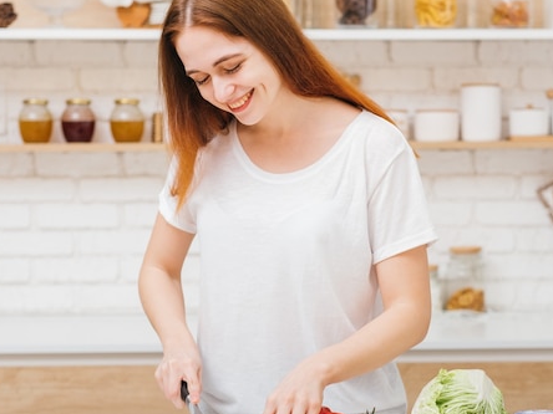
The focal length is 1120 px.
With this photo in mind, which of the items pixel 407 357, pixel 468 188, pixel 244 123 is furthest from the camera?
pixel 468 188

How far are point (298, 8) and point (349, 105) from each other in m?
1.47

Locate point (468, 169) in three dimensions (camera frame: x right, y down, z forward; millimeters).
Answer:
(672, -130, 3904)

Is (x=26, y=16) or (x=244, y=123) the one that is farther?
(x=26, y=16)

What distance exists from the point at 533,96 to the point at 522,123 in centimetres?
18

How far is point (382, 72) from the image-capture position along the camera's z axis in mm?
3882

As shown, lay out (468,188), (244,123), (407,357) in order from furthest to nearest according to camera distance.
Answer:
(468,188)
(407,357)
(244,123)

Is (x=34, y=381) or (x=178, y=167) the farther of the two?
(x=34, y=381)

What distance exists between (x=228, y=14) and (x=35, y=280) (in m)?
2.14

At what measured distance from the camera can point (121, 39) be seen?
3536 mm

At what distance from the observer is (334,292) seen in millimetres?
2141

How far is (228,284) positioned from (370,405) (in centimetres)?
37

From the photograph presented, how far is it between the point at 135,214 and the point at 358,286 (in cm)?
189

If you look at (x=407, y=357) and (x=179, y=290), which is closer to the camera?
(x=179, y=290)

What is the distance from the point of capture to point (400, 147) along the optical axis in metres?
2.14

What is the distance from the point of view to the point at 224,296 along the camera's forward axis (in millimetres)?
2207

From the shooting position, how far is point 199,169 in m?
2.28

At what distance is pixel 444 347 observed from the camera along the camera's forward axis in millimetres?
3281

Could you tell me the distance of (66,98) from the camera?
12.7 ft

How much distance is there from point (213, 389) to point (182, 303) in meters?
0.20

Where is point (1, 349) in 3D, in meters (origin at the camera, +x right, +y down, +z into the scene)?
(-0.80, 0.42, 3.29)

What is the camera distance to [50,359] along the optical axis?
10.9 feet

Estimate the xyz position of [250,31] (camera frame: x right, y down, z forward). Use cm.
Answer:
(-5, -32, 202)
